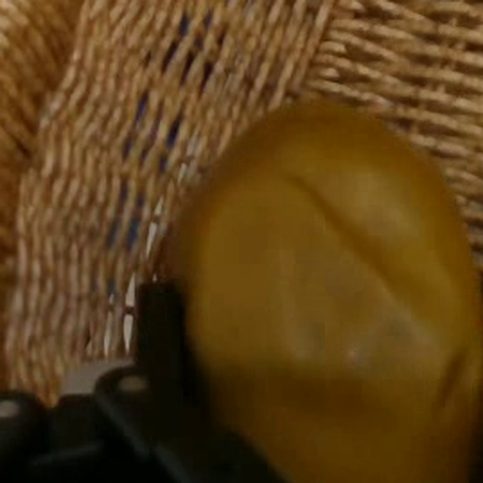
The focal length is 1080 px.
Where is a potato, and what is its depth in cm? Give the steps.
Position in the image: (340, 300)
Edge pixels: (196, 359), (478, 270)
Span in the image = √((478 − 196)² + (359 − 270)²) = 296 px
True span ≈ 4.4 cm
Distance from the camera = focal length × true span ÷ span in the image = 1080 × 4.4 ÷ 296 = 16.1 cm
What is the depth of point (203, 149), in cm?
23.1
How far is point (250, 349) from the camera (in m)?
0.16
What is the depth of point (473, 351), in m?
0.15
